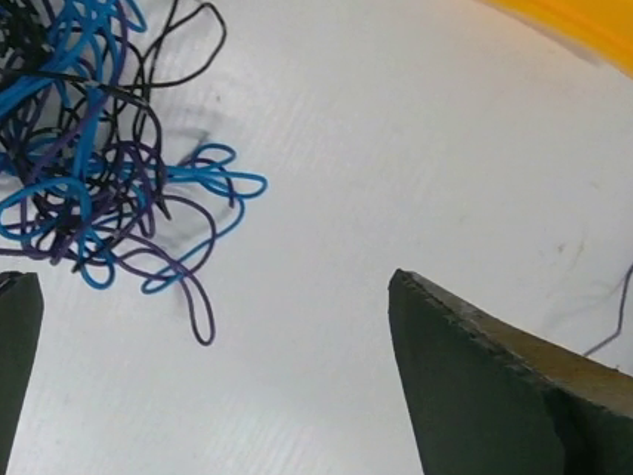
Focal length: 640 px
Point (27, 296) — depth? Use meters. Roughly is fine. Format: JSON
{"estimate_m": 0.13}
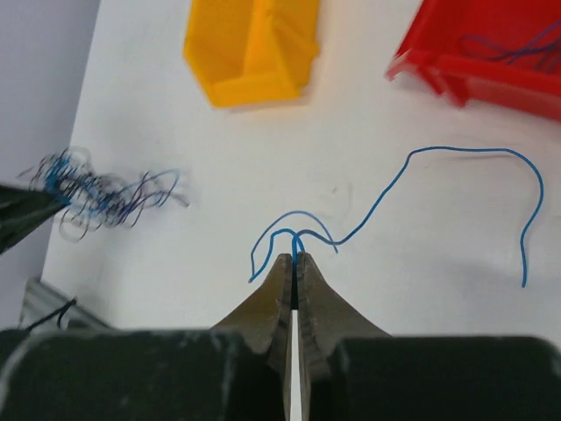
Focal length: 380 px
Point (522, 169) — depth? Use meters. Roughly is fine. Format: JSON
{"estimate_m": 0.26}
